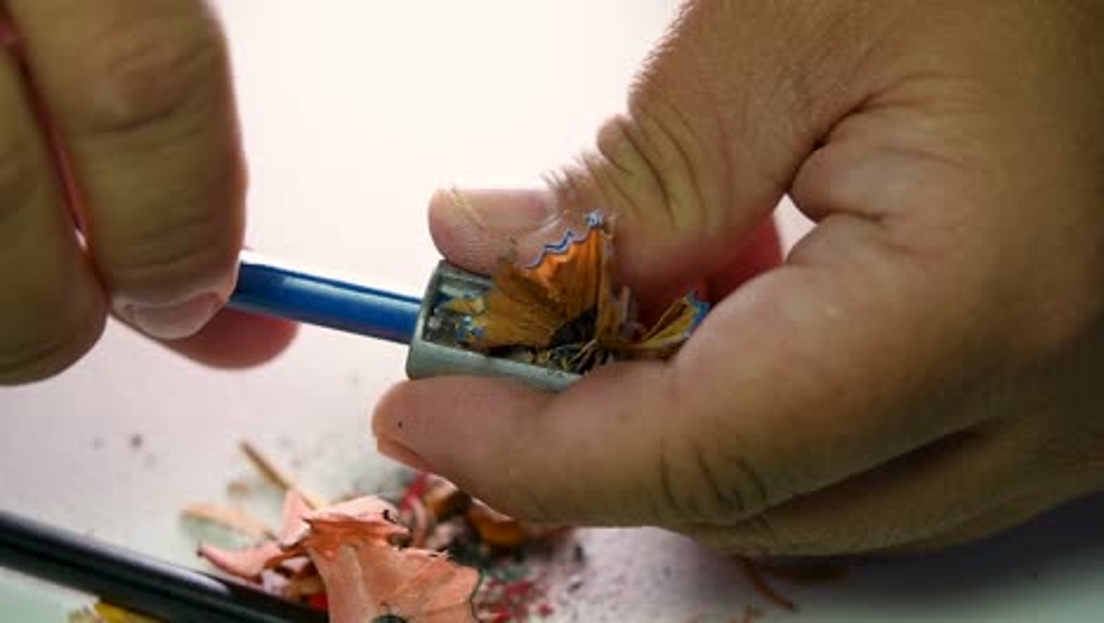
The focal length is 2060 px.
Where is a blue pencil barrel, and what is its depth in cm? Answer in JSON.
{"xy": [322, 300], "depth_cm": 32.3}
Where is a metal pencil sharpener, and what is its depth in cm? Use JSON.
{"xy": [449, 331], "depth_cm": 30.6}
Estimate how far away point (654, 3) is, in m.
0.45
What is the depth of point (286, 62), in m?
0.44
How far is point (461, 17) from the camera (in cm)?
44.5
